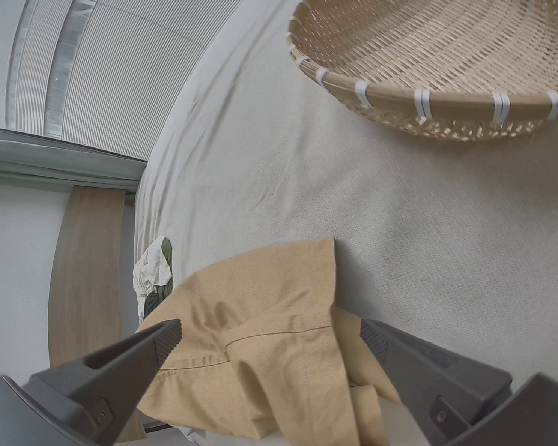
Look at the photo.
3D dist the spot at (113, 277) to the spot at (132, 211): 56.3 cm
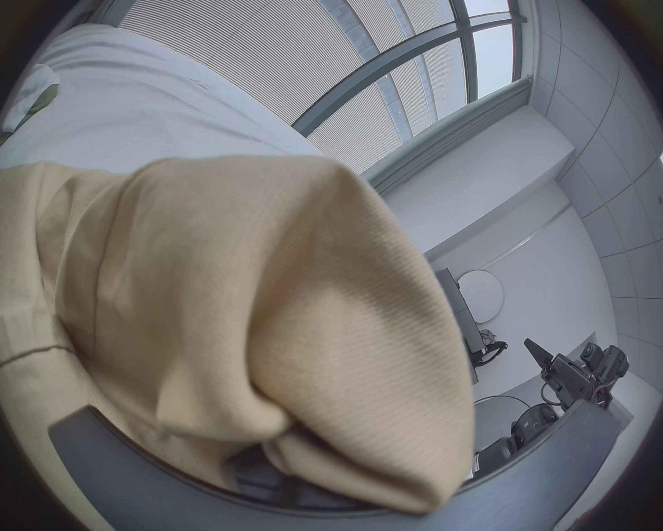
3D dist the spot at (301, 117) to the spot at (461, 204): 155.1 cm
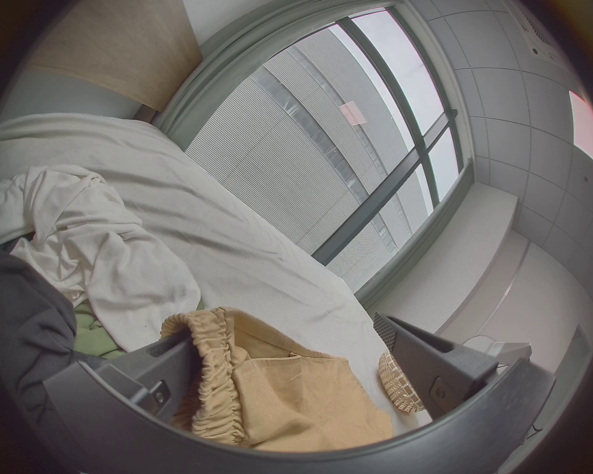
3D dist the spot at (381, 212) to the spot at (336, 265): 66.2 cm
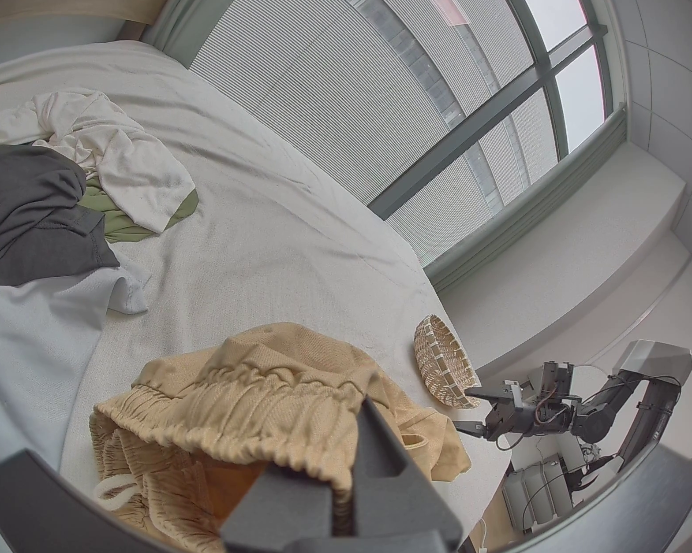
3D dist the spot at (365, 309) to the spot at (403, 258): 73.1 cm
